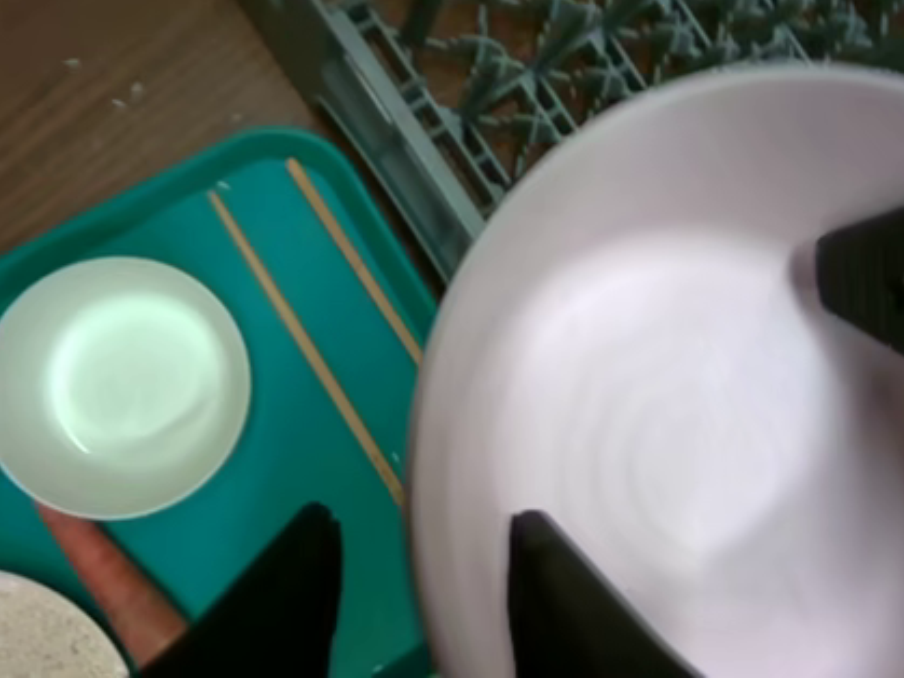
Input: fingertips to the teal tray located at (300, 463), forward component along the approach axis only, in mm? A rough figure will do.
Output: 226 mm
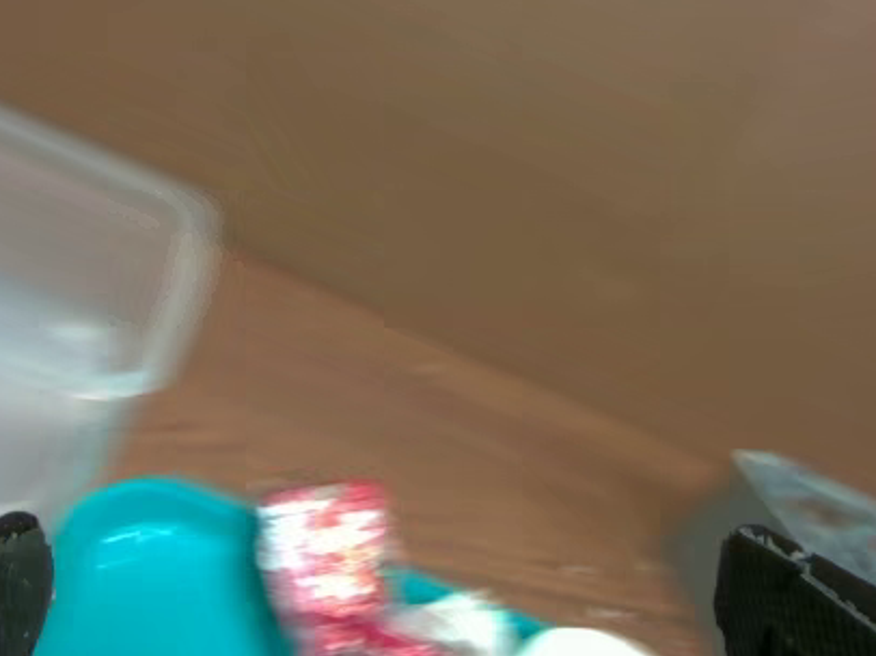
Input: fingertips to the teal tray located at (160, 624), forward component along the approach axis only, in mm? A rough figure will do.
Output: 127 mm
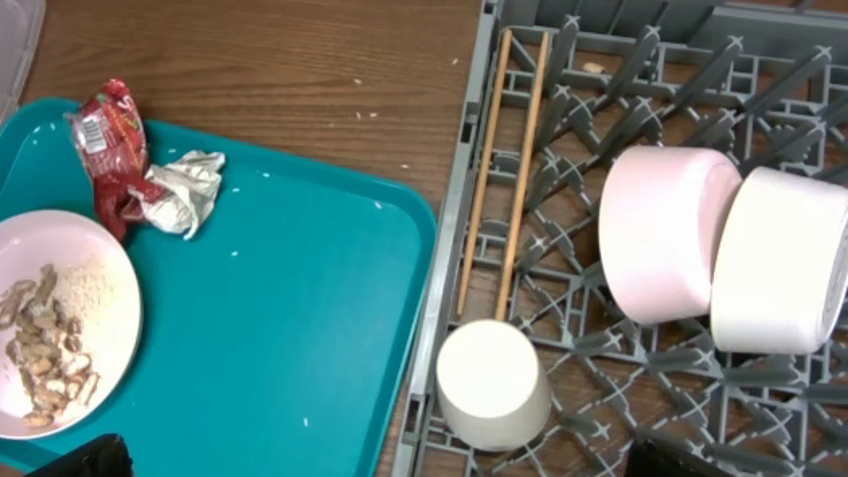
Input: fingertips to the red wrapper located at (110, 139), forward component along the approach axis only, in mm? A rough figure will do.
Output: 375 mm
